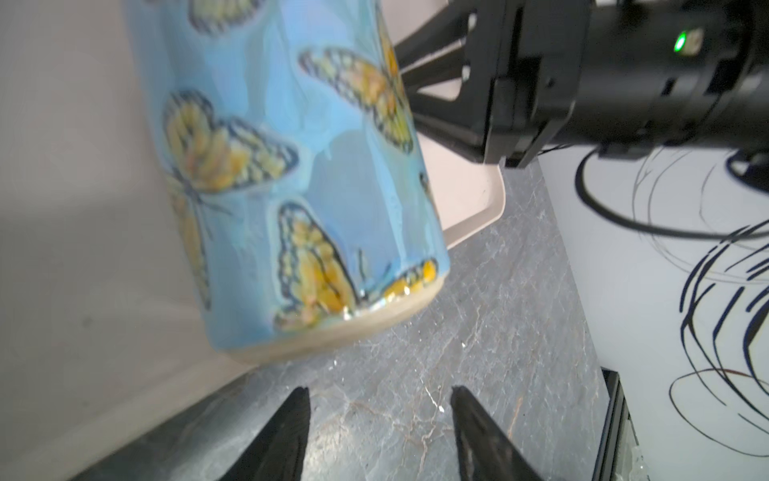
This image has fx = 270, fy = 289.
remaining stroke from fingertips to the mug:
0.7 centimeters
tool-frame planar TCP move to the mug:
2.3 centimeters left, 8.5 centimeters up
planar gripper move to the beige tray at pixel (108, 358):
9.2 centimeters left, 1.5 centimeters up
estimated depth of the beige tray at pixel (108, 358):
9.1 centimeters
